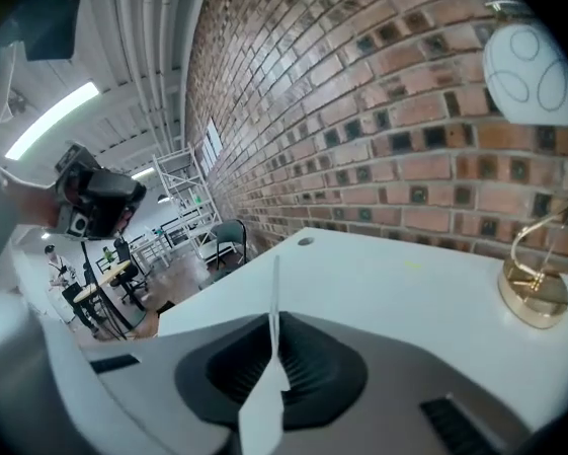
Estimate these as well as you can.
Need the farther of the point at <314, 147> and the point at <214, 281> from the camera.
It would be the point at <214, 281>.
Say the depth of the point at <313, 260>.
Its depth is about 15.7 inches.
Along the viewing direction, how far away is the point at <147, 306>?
Approximately 65.6 inches.
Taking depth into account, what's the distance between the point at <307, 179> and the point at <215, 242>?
That's roughly 110.9 inches.
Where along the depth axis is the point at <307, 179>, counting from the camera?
It's roughly 22.7 inches from the lens.
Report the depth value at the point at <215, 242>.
About 114.7 inches from the camera.
